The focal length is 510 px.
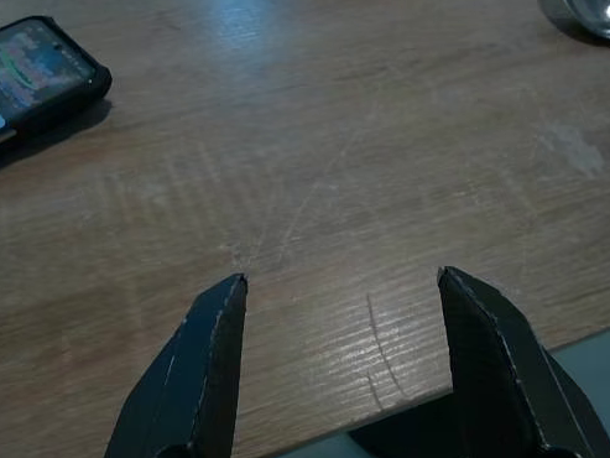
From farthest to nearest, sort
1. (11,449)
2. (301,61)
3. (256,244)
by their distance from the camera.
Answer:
(301,61)
(256,244)
(11,449)

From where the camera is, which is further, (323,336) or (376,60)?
(376,60)

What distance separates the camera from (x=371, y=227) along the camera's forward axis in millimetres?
214

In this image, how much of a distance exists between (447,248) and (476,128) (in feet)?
0.241

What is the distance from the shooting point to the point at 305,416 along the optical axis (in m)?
0.173

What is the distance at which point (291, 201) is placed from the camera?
0.218m

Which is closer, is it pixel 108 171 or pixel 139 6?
pixel 108 171

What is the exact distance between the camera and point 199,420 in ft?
0.226

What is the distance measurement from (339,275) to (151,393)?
13.3 centimetres

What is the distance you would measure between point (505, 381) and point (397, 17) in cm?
26.3

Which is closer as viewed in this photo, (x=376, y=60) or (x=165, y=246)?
(x=165, y=246)

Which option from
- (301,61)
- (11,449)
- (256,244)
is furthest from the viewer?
(301,61)

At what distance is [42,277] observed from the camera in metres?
0.192

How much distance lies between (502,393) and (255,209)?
150mm

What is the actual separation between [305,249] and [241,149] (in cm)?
5.9

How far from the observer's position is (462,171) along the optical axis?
0.233 meters

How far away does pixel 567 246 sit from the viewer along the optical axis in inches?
8.43

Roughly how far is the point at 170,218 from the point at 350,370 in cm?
9.4

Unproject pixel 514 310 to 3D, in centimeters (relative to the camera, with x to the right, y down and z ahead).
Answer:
(3.6, 1.4, 8.8)

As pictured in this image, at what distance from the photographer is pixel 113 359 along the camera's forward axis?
6.99 inches

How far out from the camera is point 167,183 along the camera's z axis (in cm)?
22.0

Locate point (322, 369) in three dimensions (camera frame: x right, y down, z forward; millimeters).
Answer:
(6, 50, 182)

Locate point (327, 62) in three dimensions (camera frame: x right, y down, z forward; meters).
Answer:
(0.012, -0.087, 0.269)
